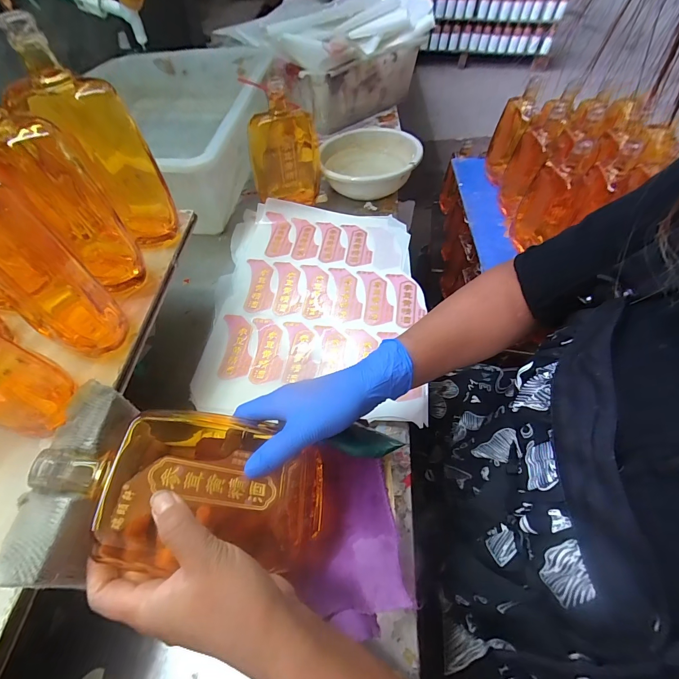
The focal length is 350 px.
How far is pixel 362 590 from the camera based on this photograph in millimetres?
269

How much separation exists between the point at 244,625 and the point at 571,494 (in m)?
0.205

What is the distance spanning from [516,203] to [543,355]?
60.9 cm

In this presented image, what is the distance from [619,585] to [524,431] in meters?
0.105

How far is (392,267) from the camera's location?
21.51 inches

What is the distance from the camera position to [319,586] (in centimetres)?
27.2

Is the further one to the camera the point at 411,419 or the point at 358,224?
the point at 358,224

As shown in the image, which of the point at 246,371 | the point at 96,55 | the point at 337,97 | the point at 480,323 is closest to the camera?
the point at 480,323

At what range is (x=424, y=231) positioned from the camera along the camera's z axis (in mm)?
1734

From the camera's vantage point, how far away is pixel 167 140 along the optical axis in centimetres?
76.4

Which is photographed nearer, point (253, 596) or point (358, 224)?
point (253, 596)

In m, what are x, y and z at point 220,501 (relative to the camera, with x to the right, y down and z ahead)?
(-0.087, 0.118, 0.251)

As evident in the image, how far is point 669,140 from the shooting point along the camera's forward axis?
621mm

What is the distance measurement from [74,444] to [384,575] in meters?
0.255

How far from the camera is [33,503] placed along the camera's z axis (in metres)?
0.221

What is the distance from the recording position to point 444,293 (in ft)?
2.925

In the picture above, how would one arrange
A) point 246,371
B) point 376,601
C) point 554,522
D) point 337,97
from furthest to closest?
1. point 337,97
2. point 246,371
3. point 376,601
4. point 554,522

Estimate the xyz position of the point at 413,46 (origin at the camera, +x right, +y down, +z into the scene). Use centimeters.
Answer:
(16.7, -66.7, 78.9)

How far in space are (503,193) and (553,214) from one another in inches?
5.71

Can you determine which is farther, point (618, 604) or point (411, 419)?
point (411, 419)

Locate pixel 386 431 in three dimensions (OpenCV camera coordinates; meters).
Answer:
(0.054, 0.106, 0.401)

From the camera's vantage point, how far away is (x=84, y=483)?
9.22 inches
